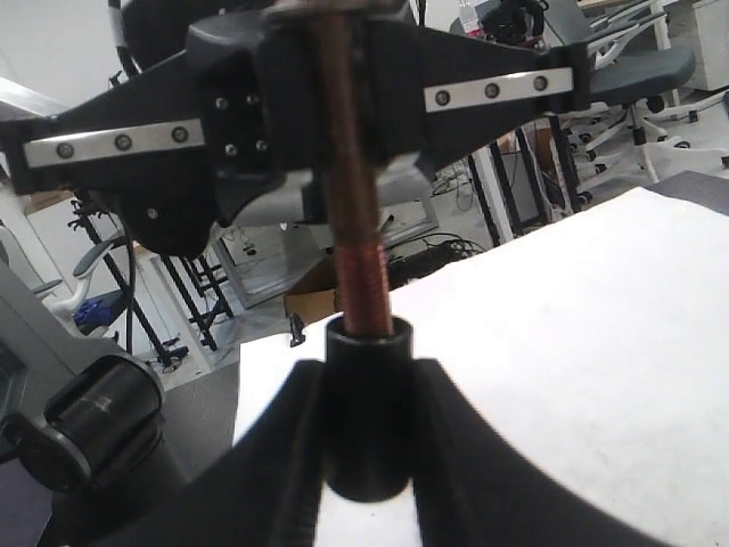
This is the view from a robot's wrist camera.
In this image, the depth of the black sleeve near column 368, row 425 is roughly 4 inches.
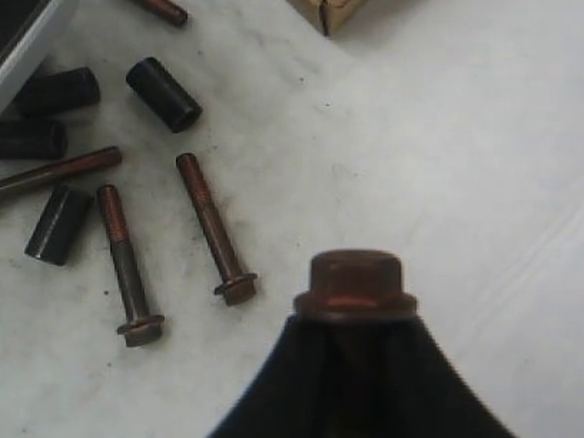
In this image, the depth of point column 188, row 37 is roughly 14 inches.
